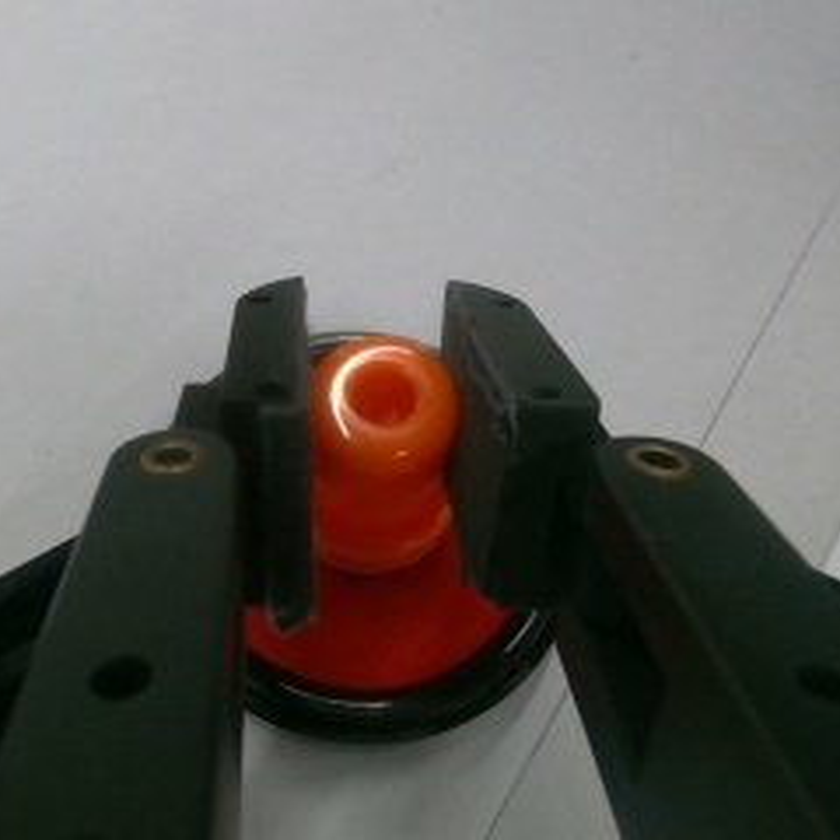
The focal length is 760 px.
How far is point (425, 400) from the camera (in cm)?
9.7
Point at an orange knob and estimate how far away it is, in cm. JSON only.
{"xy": [386, 411], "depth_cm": 10.2}
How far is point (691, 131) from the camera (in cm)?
18.4
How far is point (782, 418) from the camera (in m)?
0.14
